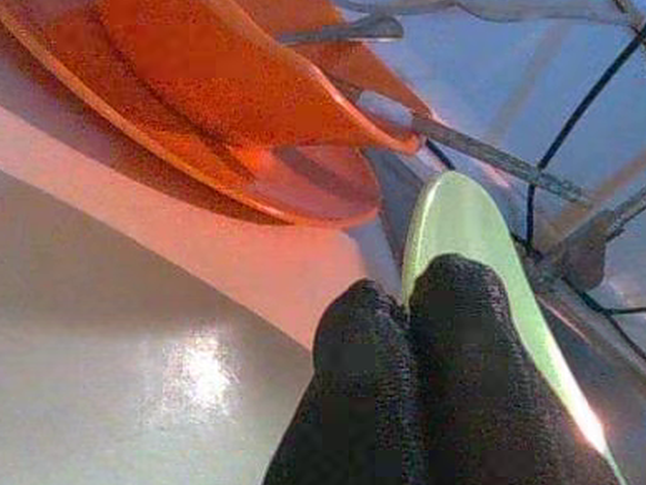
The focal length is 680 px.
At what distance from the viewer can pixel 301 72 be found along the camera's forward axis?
7.91 inches

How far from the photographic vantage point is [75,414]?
0.14m

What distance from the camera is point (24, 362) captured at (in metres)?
0.14

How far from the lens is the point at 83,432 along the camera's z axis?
14.3 cm

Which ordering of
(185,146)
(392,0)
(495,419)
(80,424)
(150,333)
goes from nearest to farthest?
(495,419) < (80,424) < (150,333) < (185,146) < (392,0)

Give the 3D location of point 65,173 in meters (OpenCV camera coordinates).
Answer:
(-0.074, -0.020, 0.200)

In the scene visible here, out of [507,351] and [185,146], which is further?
[185,146]

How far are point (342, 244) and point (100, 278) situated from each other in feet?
0.52

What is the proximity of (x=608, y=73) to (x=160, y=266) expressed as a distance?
39.5 cm

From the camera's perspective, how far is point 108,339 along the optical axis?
0.550 ft

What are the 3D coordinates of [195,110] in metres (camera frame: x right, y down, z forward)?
(-0.048, -0.049, 0.257)

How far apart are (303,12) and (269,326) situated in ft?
0.67

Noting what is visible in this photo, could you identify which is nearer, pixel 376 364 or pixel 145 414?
pixel 376 364

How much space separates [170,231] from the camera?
0.22m

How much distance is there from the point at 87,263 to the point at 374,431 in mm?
137

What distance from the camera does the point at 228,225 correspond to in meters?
0.25

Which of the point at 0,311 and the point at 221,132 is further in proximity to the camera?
the point at 221,132

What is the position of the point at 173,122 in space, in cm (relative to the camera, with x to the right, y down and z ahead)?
(-5.6, -4.5, 25.8)

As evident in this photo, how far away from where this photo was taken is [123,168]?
0.22 metres

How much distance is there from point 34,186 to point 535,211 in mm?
509

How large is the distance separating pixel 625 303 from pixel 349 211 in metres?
0.51

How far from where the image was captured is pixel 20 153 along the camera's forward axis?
19.1 centimetres

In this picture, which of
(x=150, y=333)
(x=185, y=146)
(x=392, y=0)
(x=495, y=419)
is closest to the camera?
(x=495, y=419)
